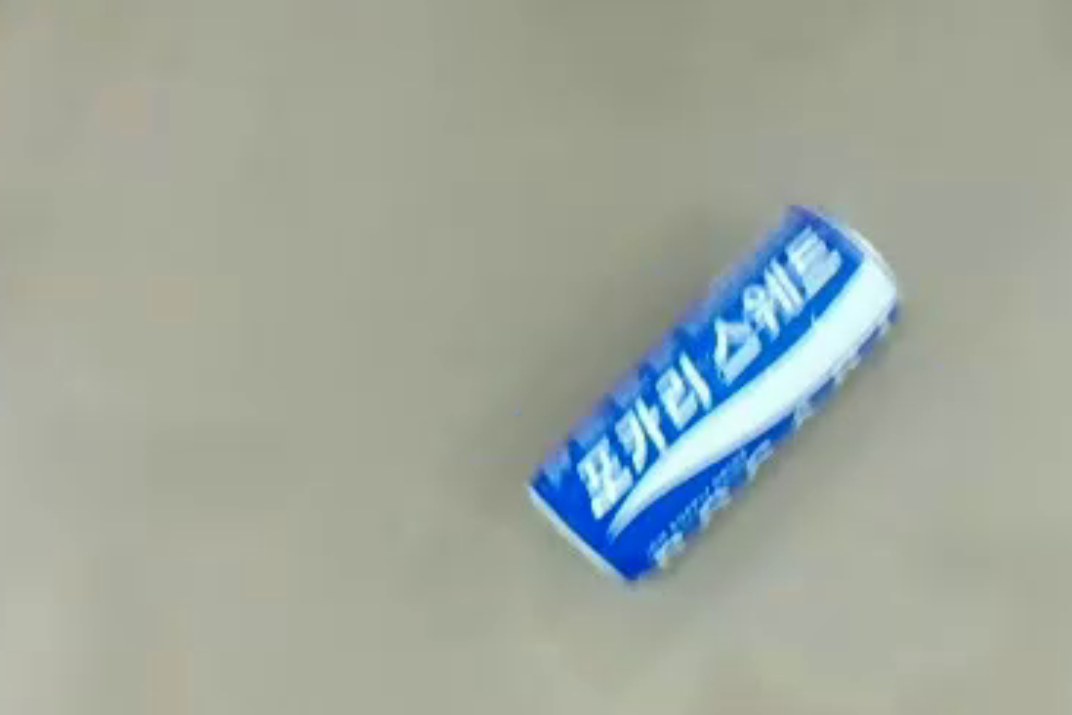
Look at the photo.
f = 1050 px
**Question:** How wide is the blue can where the fingers would close on it? Reply in plain English.
**Answer:** Looks like 1.9 inches.

**Question:** From the image, estimate how long the blue can really is. Reply in plain English.
**Answer:** Somewhere around 5.2 inches.

**Question:** From where this photo was taken, how far away is the blue can? Reply in plain English.
**Answer:** It's roughly 12.8 inches from the lens.

